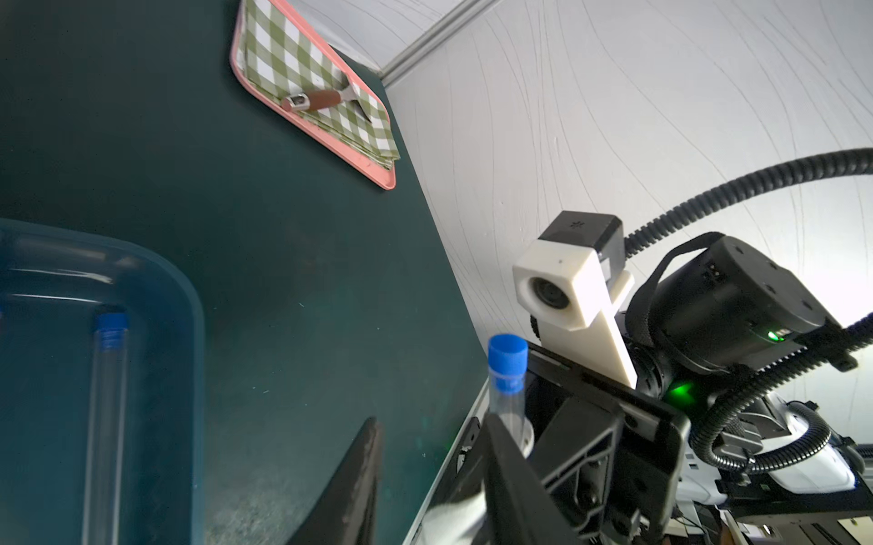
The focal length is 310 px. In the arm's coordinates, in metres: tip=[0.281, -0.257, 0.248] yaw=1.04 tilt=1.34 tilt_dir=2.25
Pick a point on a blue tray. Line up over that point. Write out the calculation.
Blue tray: at (80, 264)
Going straight down, the gripper lands at: (142, 480)
Offset right in the picture ≈ -0.087 m
Offset up in the picture ≈ 0.093 m
Picture right, in the arm's axes = (cos(yaw), sin(yaw)) = (cos(1.04), sin(1.04)) = (0.506, 0.862)
Picture up, in the arm's axes = (-sin(yaw), cos(yaw)) = (-0.862, 0.506)
Move = offset right · picture right + offset up · picture up = -0.087 · (0.506, 0.862) + 0.093 · (-0.862, 0.506) = (-0.124, -0.028) m
Target = tip + move = (0.281, -0.257) + (-0.124, -0.028) = (0.157, -0.285) m
Distance to move = √((-0.124)² + (-0.028)²) = 0.127 m
Lined up before moving (within 0.02 m)? 0.127 ≥ 0.02, so no
